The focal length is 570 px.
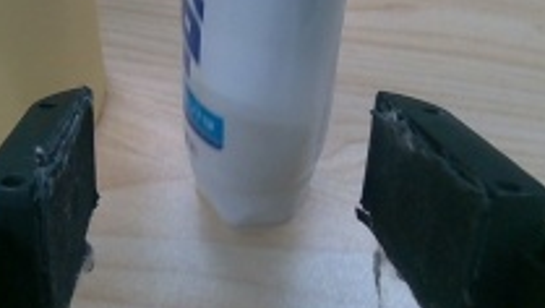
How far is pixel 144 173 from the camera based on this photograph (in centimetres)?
18.2

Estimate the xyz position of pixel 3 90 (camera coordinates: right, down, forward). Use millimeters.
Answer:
(-69, -16, 136)

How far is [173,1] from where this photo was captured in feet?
0.746

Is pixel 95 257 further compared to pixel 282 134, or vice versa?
pixel 95 257

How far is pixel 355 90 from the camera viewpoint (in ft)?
0.673

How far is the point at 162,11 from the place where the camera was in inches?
8.81

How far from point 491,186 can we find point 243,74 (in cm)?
4.7

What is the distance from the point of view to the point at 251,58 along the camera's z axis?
99 mm

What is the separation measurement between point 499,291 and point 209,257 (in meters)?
0.101

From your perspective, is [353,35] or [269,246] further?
[353,35]

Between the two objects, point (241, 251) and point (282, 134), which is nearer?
point (282, 134)

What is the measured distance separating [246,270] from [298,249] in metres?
0.017

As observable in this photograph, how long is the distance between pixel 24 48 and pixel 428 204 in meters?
0.099

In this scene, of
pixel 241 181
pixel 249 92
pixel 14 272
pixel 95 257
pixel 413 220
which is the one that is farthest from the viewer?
pixel 95 257

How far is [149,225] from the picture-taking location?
172mm

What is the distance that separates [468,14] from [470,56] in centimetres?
2.2

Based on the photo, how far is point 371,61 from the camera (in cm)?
21.3

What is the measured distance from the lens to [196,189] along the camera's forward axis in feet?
0.591

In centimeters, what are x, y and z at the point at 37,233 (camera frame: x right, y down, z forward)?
(-3.0, 1.0, 7.0)

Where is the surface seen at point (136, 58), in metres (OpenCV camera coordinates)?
(-0.051, -0.036, 0.209)

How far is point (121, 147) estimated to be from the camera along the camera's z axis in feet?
0.614

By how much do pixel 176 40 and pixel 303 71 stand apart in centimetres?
11.5

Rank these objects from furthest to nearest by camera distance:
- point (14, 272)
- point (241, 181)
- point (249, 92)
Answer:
point (241, 181)
point (249, 92)
point (14, 272)
